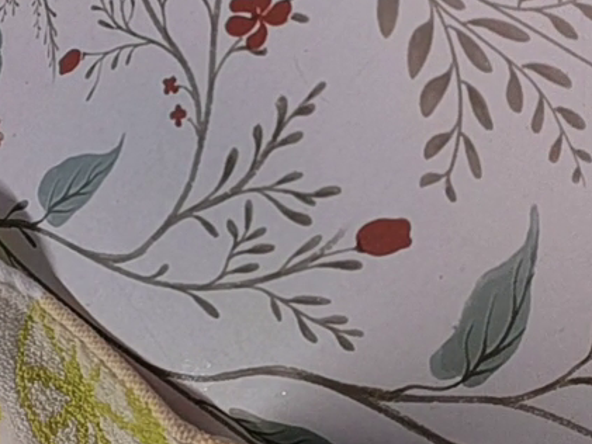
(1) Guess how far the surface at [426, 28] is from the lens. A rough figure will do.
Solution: The surface at [426, 28] sits about 8 centimetres away.
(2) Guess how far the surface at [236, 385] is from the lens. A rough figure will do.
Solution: The surface at [236, 385] sits about 10 centimetres away.
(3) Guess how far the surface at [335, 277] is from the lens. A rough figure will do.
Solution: The surface at [335, 277] sits about 9 centimetres away.
